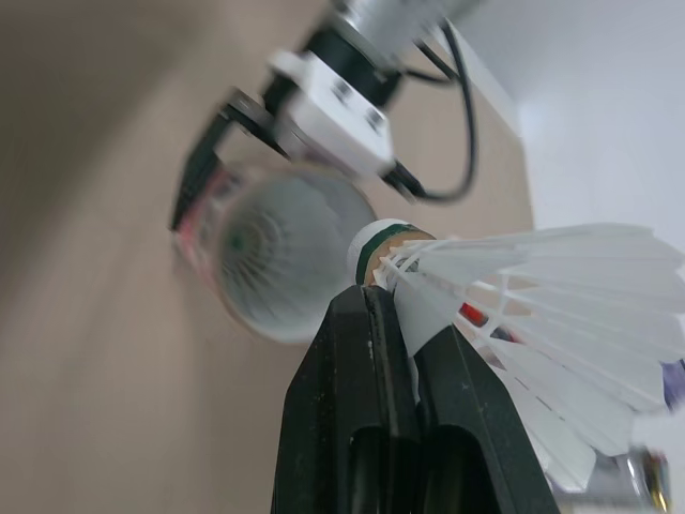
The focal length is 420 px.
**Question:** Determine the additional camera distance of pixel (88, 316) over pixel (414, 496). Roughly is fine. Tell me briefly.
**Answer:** Approximately 0.16 metres.

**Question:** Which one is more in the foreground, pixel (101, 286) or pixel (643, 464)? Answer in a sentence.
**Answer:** It's pixel (101, 286).

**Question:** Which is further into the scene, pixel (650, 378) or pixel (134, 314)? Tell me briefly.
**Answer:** pixel (134, 314)

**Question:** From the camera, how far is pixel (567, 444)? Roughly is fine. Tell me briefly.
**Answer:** Maybe 0.10 metres.

